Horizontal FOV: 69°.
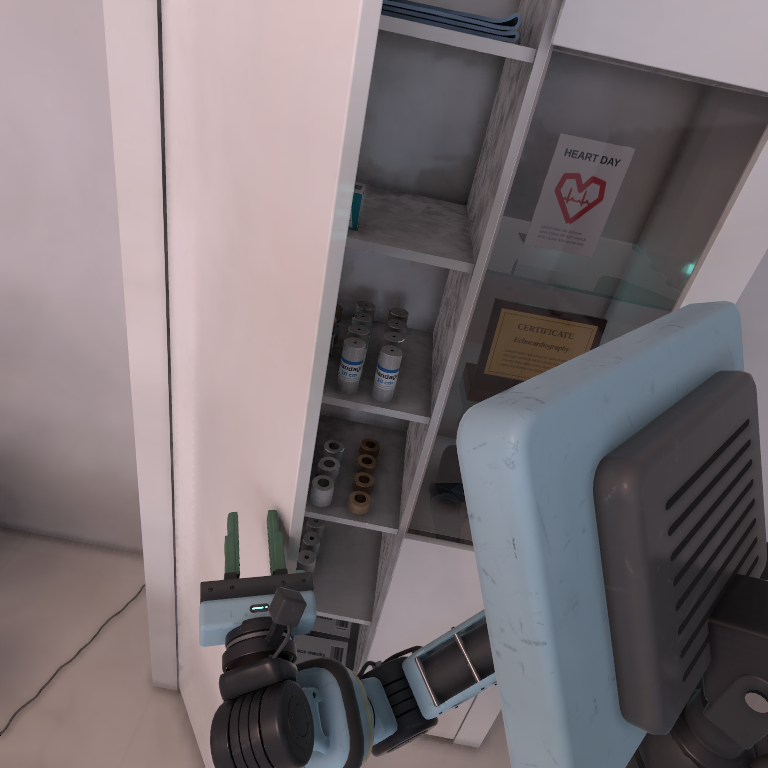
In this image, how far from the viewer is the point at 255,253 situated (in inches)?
22.52

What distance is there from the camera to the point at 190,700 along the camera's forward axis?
1.414 m

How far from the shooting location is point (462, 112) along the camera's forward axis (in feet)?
3.483

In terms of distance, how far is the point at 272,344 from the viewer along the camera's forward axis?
57.5cm

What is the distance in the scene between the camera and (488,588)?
0.886ft

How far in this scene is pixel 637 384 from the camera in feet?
1.018

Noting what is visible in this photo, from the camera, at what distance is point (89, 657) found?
157.9 cm

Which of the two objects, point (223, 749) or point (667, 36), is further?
point (667, 36)

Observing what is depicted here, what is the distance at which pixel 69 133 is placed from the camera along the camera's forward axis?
1177 mm

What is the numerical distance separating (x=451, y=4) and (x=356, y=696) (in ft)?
3.509

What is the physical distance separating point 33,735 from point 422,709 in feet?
4.087

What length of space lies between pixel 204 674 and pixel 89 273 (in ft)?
3.136

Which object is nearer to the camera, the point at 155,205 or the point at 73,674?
the point at 155,205

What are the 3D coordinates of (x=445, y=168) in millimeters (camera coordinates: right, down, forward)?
(123, -430, 1118)

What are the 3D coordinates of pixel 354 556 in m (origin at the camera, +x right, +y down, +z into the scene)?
(-0.080, 0.468, 1.519)

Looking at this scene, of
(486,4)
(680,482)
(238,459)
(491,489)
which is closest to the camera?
(491,489)

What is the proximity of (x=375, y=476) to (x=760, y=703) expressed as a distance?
102.3 centimetres

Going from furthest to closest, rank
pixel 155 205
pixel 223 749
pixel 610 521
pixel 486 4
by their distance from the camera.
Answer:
pixel 486 4 → pixel 155 205 → pixel 223 749 → pixel 610 521

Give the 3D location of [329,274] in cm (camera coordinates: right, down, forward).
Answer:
(-4.5, -9.0, 46.1)

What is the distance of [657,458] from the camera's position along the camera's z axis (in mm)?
280

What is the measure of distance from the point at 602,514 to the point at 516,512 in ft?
0.194

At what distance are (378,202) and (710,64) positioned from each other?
554mm

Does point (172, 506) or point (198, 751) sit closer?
point (172, 506)
